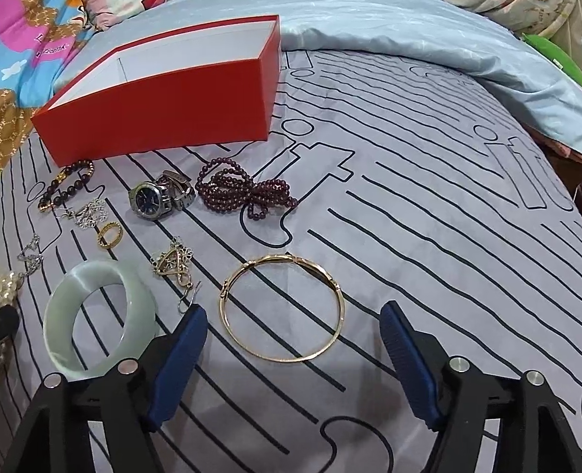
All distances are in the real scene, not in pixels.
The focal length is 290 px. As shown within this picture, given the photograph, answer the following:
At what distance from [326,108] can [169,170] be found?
0.142 meters

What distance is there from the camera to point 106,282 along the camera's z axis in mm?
144

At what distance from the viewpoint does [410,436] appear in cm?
9.5

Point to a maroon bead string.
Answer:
(242, 195)

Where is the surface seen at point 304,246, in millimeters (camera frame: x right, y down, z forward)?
(7, 5, 155)

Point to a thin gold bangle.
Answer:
[283, 308]

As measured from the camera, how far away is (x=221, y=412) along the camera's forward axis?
0.107 m

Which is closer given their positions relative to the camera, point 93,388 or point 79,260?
point 93,388

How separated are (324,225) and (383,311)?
0.065m

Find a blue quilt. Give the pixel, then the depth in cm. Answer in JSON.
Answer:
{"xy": [431, 31], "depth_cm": 35.2}

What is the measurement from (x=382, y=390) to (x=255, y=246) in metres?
0.099

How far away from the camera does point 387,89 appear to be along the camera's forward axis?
0.842 ft

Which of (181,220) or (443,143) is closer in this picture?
(181,220)

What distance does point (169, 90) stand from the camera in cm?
16.9

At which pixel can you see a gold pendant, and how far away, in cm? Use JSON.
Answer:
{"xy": [172, 264], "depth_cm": 15.3}

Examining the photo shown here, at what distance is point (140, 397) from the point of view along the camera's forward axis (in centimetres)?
6.3

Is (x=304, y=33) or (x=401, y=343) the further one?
(x=304, y=33)

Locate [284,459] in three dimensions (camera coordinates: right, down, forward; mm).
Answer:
(-3, 93, 94)

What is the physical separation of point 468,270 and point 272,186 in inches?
4.77

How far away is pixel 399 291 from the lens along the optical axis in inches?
5.34

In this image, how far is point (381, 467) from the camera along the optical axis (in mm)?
88
